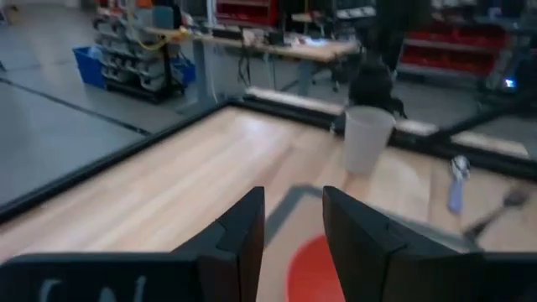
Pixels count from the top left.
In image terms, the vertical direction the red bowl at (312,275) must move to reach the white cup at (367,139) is up.
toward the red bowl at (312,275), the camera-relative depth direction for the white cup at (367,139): closer
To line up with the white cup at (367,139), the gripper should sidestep right.
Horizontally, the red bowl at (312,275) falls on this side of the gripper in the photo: right
